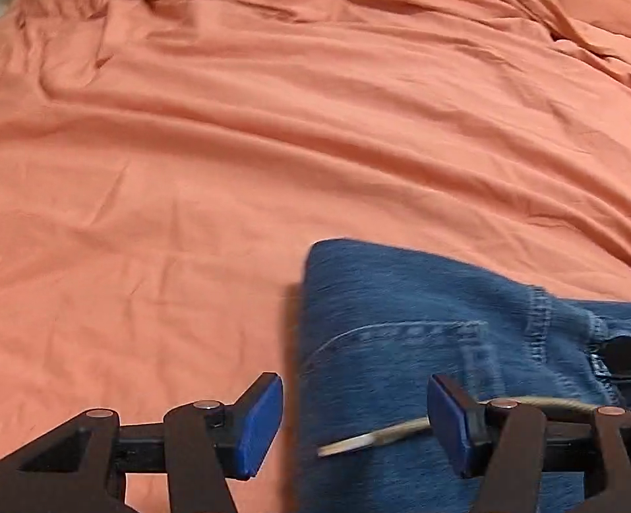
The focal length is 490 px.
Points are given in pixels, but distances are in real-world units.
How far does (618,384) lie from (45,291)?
14.10 inches

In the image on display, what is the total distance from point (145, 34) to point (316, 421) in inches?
22.56

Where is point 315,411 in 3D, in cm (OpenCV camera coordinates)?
(-0.1, 7.0, 21.7)

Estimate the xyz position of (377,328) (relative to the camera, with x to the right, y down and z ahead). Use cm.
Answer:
(3.0, 3.5, 23.5)

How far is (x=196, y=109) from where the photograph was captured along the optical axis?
16.91 inches

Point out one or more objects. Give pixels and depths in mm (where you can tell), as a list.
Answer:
- orange bedsheet (285, 103): 467 mm
- tan belt (386, 434)

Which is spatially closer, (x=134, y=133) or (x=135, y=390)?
(x=135, y=390)

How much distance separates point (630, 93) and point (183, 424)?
0.85 meters

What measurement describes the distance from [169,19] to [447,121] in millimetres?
428

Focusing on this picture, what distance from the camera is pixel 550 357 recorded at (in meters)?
0.24

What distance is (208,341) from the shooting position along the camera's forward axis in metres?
0.28

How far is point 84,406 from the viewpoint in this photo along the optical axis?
241mm

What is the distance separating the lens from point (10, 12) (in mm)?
763

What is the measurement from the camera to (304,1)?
2.266 ft

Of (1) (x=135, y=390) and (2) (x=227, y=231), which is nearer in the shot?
(1) (x=135, y=390)

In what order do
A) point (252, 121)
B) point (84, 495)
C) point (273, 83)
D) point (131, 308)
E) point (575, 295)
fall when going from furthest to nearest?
point (273, 83) → point (252, 121) → point (575, 295) → point (131, 308) → point (84, 495)

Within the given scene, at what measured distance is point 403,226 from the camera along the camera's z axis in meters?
0.37

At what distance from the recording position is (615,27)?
87.9cm
